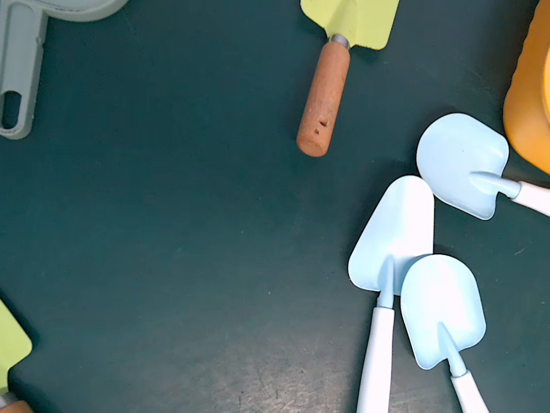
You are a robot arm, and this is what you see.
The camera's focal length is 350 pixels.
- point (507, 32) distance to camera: 291 millimeters
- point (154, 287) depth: 267 millimeters
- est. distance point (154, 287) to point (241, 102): 140 millimeters
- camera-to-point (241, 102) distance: 280 millimeters
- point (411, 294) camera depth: 256 millimeters
